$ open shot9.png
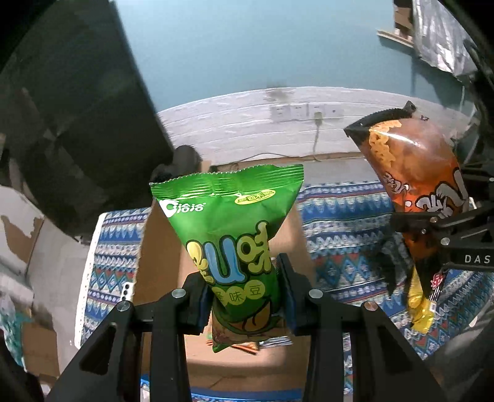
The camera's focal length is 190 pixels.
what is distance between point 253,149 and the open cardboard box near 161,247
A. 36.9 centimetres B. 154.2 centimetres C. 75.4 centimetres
C.

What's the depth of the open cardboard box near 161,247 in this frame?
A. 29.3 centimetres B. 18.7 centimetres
A.

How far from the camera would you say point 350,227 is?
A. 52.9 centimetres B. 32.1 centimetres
B.

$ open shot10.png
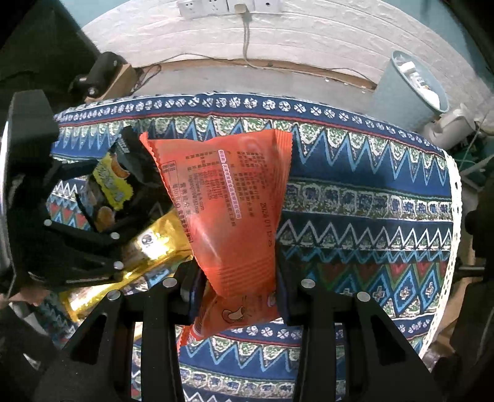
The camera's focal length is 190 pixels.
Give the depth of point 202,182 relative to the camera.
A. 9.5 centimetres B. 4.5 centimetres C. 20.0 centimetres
A.

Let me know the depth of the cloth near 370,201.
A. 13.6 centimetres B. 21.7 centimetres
A.

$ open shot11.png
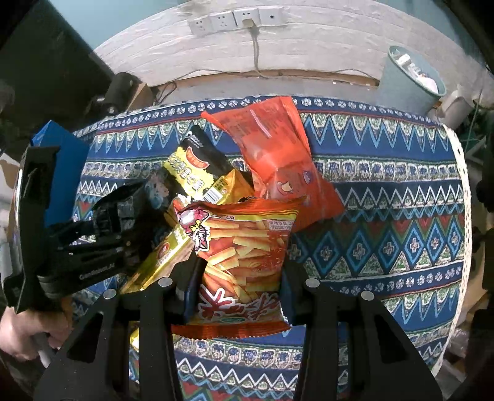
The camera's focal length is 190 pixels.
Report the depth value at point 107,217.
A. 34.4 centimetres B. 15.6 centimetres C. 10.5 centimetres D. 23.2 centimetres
B.

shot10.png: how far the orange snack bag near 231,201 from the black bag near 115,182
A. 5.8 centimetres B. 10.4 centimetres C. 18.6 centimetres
B.

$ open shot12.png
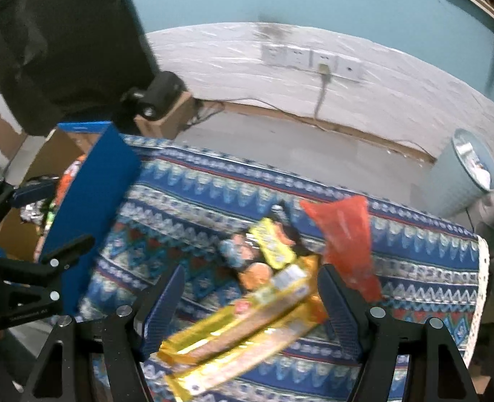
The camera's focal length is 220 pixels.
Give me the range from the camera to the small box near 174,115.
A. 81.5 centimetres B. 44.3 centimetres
A.

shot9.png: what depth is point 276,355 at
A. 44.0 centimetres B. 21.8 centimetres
B.

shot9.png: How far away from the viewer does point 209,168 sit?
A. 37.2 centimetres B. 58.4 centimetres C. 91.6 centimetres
C.

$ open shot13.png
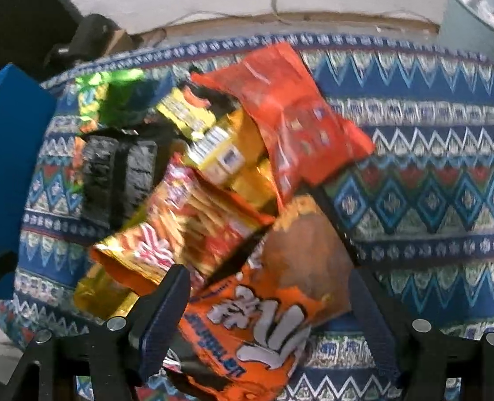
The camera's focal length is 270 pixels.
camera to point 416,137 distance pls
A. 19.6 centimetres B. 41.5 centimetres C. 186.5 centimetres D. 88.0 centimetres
A.

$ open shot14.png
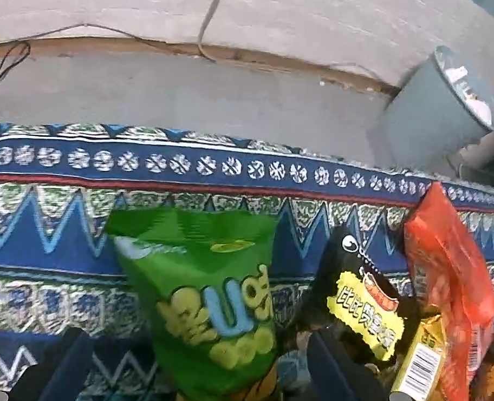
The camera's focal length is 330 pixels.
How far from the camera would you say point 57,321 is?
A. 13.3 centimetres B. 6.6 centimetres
A.

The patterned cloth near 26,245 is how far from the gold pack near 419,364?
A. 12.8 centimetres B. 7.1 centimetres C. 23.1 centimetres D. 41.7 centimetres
C.

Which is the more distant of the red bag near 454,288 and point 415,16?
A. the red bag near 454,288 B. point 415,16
B.

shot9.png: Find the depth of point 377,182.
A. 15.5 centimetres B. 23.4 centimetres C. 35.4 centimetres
C.

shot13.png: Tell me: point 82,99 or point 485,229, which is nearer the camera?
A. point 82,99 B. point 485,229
B.

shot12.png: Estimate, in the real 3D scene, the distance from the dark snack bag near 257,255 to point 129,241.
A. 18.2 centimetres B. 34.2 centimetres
A.

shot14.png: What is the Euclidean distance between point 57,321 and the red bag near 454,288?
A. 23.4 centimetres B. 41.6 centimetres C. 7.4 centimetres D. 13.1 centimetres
A.

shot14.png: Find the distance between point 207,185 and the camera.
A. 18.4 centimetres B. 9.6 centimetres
A.

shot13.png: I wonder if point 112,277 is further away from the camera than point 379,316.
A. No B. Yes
B.

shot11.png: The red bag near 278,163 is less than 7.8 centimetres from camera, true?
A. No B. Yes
A.

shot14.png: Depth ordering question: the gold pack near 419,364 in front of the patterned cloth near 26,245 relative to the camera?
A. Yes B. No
B.

